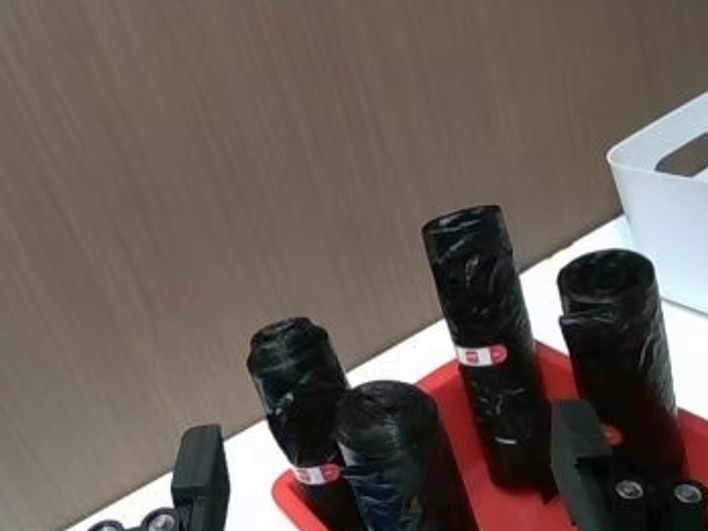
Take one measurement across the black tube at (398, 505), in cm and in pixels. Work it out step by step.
Physical size ≈ 4.1 cm
Opposite edges: (363, 518), (463, 483)
Apparent size = sqrt((463 - 363)^2 + (518 - 483)^2) = 106 px
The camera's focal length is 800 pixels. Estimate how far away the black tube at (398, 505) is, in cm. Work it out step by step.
Depth = focal length * physical size / apparent size = 800 * 4.1 / 106 = 30.9 cm
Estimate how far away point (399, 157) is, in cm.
62.6
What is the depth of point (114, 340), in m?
0.548
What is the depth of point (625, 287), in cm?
33.5
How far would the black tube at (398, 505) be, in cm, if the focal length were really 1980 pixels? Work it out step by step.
Depth = focal length * physical size / apparent size = 1980 * 4.1 / 106 = 76.6 cm
